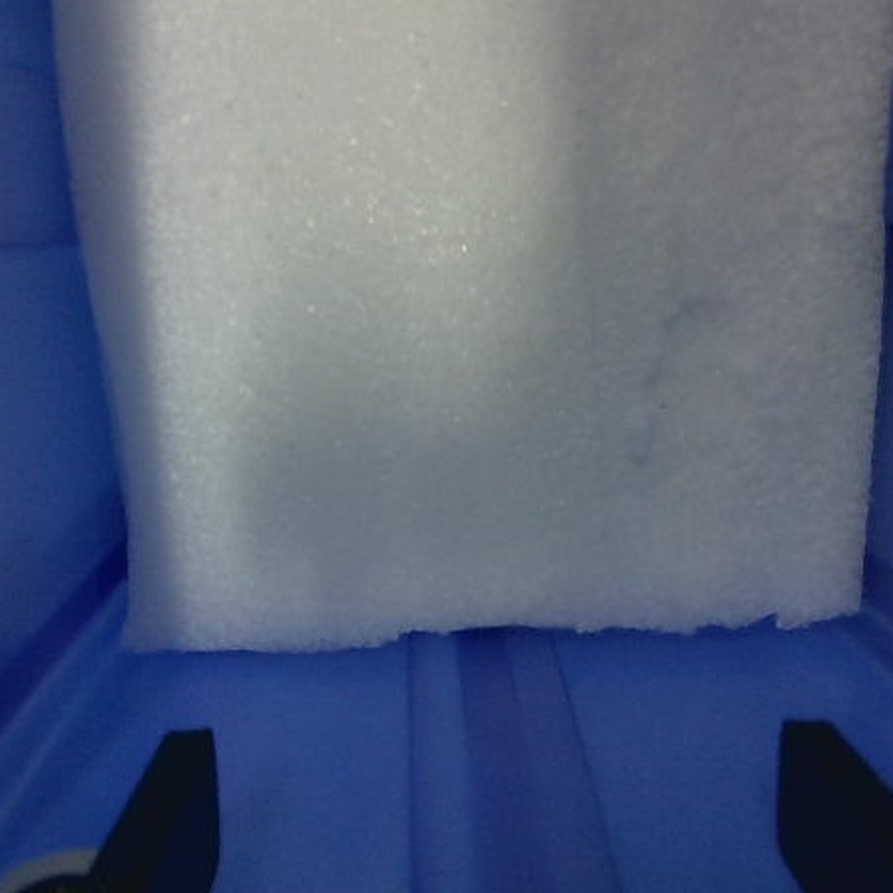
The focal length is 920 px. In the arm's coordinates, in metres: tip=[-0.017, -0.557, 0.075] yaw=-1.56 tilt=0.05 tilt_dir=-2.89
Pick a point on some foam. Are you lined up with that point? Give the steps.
Foam: at (481, 236)
Spot straight below the gripper: (475, 657)
Offset right in the image ≈ 0.003 m
Offset up in the image ≈ 0.088 m
Image right, in the arm's axes = (cos(yaw), sin(yaw)) = (cos(-1.56), sin(-1.56)) = (0.011, -1.000)
Image up, in the arm's axes = (-sin(yaw), cos(yaw)) = (1.000, 0.011)
Move = offset right * image right + offset up * image up = 0.003 * (0.011, -1.000) + 0.088 * (1.000, 0.011) = (0.088, -0.002) m
Target = tip + move = (-0.017, -0.557) + (0.088, -0.002) = (0.071, -0.559) m
Distance to move = sqrt(0.088^2 + (-0.002)^2) = 0.088 m
Lined up (within 0.02 m)? 0.088 >= 0.02, so no
